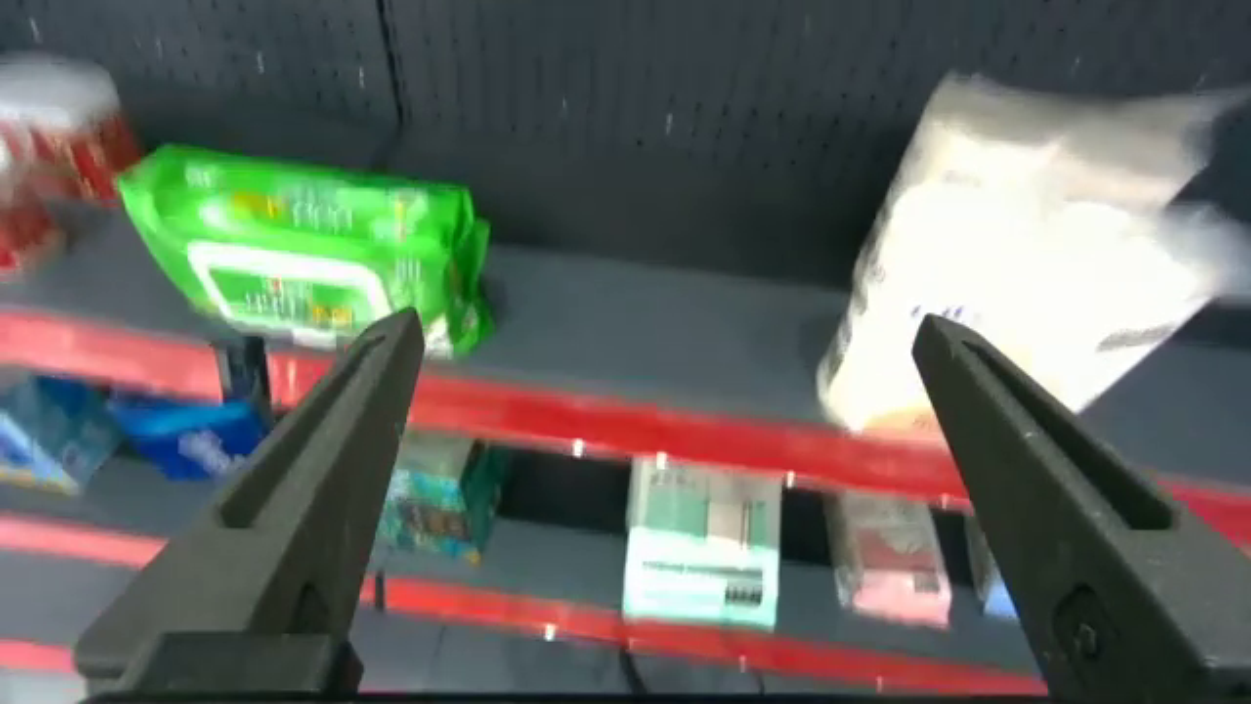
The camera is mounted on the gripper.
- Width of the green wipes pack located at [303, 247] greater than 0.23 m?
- no
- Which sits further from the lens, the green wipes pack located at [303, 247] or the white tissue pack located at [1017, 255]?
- the green wipes pack
